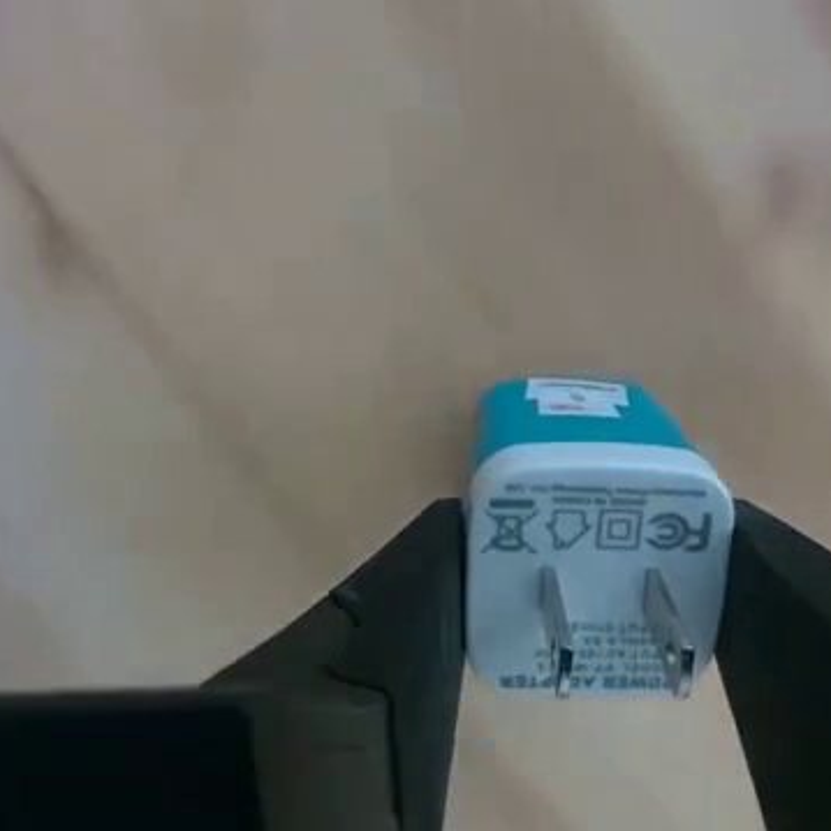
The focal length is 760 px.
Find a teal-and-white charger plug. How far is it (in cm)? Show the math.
Pixel: (591, 494)
Opposite edges: (466, 537), (730, 537)
Apparent span = 730 - 466 = 264 px
True span: about 3.4 cm
Distance = focal length * true span / apparent span = 760 * 3.4 / 264 = 9.8 cm
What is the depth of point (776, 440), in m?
0.150
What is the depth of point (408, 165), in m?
0.135
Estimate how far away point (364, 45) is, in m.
0.131
